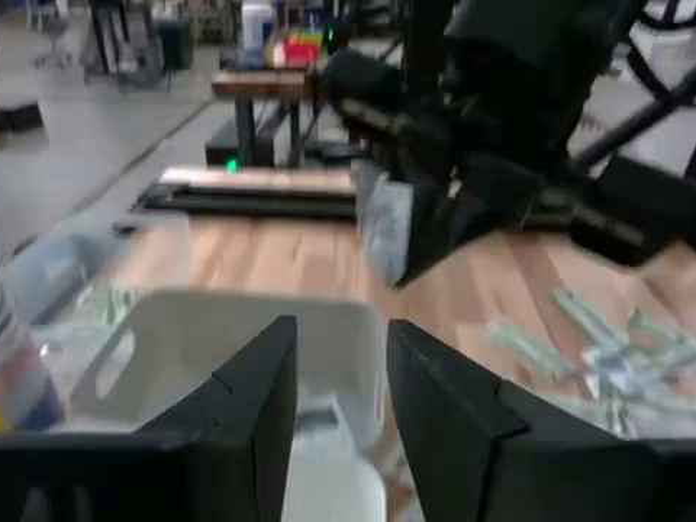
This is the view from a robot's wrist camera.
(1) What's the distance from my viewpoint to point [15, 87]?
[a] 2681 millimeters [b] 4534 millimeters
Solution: [b] 4534 millimeters
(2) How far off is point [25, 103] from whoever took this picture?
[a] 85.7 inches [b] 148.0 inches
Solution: [b] 148.0 inches
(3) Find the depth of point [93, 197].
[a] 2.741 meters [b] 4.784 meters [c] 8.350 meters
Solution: [a] 2.741 meters
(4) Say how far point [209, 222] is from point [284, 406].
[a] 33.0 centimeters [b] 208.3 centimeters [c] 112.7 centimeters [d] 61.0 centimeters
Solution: [d] 61.0 centimeters
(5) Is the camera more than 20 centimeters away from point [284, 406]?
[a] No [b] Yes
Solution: [a] No
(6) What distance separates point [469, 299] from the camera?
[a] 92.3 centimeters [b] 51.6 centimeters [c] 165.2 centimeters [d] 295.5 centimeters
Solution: [b] 51.6 centimeters
